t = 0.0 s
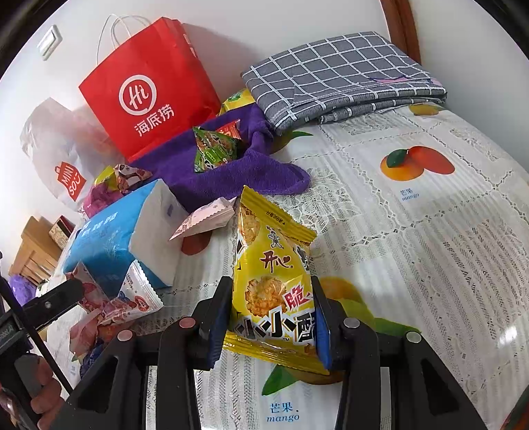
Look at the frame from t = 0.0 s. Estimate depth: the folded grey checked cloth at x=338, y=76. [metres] Around 0.297 m
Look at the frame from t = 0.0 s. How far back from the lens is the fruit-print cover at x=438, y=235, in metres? Around 0.108 m
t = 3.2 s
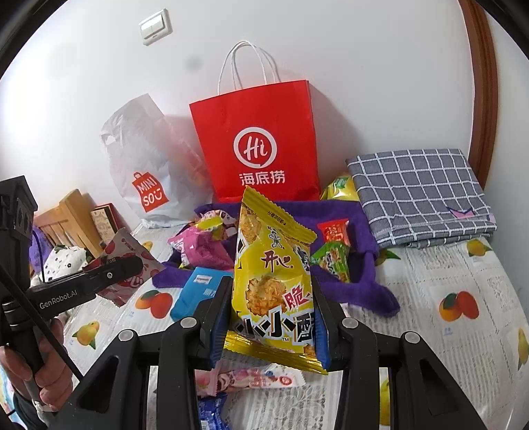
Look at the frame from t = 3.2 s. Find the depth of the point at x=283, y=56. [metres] Around 0.364 m
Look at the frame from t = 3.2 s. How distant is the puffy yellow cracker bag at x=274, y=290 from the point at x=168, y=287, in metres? Around 0.321 m
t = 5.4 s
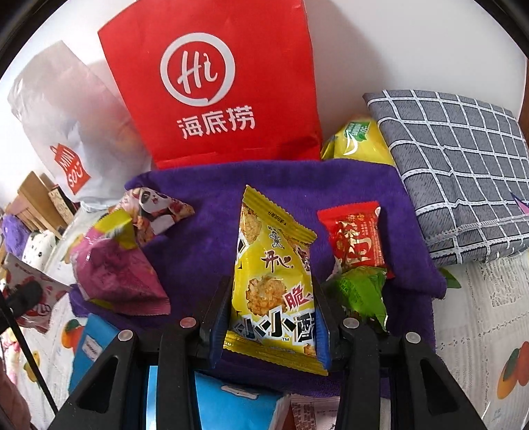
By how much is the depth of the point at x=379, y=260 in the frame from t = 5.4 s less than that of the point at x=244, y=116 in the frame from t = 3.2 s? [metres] 0.216 m
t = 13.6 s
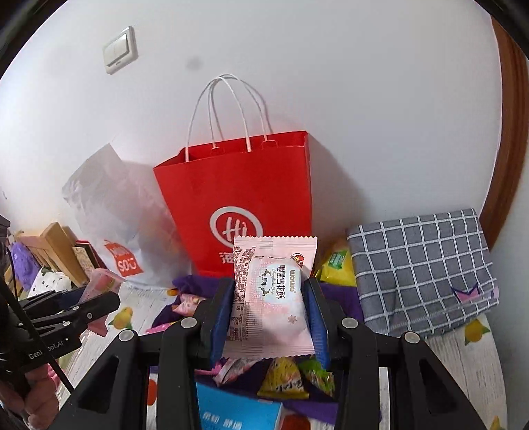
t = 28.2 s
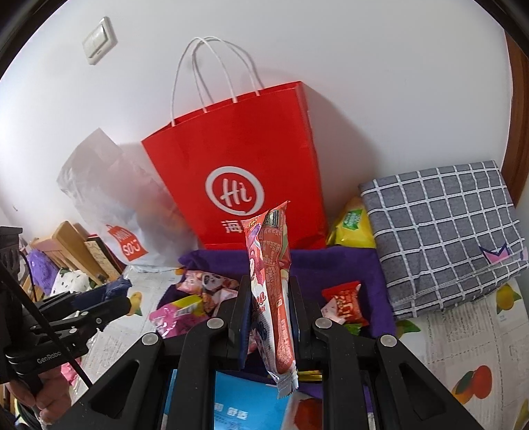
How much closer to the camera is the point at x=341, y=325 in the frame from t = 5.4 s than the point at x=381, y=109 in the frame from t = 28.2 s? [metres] 0.203 m
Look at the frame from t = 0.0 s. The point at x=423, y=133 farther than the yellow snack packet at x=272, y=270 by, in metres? Around 0.100 m
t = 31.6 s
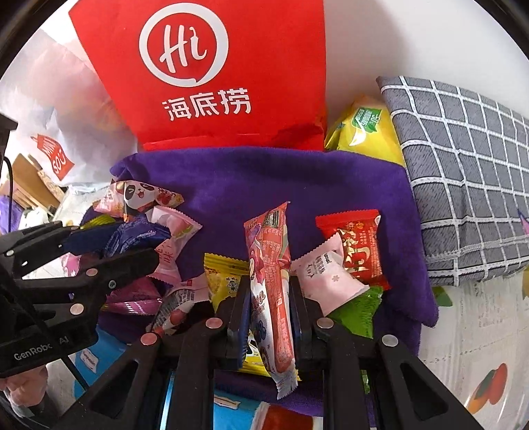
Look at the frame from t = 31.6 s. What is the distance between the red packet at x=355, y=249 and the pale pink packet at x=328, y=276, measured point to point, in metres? Around 0.043 m
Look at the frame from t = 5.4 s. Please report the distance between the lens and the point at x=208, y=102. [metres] Around 0.196 m
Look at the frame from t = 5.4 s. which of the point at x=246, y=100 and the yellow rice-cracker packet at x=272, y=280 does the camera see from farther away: The point at x=246, y=100
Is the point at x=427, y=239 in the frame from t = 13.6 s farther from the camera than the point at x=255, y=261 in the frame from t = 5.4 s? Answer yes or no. Yes
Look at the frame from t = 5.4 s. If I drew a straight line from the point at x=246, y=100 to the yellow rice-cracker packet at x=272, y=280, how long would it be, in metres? Around 0.176 m
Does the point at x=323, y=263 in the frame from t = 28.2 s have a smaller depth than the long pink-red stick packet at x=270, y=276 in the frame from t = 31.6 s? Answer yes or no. No
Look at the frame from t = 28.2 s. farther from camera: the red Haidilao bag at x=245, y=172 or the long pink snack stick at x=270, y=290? The red Haidilao bag
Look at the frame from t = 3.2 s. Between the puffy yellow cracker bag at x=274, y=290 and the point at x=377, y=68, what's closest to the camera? The puffy yellow cracker bag at x=274, y=290
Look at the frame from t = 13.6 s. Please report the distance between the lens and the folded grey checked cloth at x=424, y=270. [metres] Around 0.304 m
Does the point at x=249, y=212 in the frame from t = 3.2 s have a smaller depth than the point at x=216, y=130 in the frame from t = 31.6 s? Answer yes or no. Yes
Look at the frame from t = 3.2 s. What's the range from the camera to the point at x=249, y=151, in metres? Around 0.398 m
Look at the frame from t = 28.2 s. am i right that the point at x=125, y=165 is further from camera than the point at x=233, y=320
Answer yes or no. Yes
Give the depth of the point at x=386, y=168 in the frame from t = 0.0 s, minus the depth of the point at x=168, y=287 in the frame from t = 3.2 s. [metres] -0.168 m
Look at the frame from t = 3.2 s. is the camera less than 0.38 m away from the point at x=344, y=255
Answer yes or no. Yes
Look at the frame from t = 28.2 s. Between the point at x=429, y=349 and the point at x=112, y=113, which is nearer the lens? The point at x=429, y=349
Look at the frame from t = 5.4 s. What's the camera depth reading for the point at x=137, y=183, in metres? Around 0.267 m
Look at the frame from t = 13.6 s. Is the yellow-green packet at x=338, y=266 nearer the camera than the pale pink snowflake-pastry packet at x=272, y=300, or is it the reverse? The pale pink snowflake-pastry packet
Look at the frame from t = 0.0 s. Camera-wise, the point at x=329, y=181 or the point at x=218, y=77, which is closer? The point at x=329, y=181
